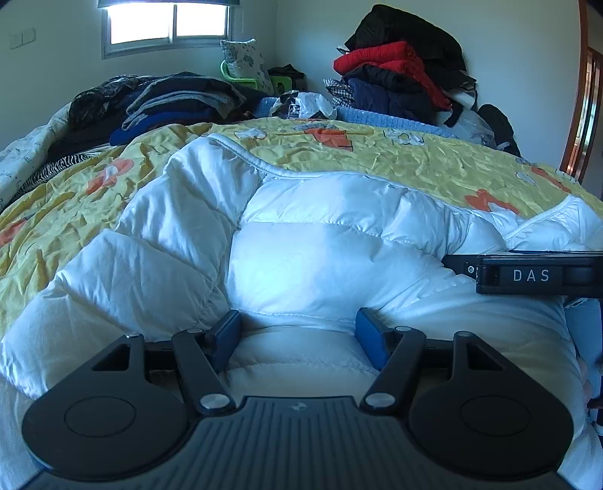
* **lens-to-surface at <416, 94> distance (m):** 1.23
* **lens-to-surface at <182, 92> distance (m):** 0.50
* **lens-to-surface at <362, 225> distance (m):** 0.16
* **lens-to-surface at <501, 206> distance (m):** 0.33
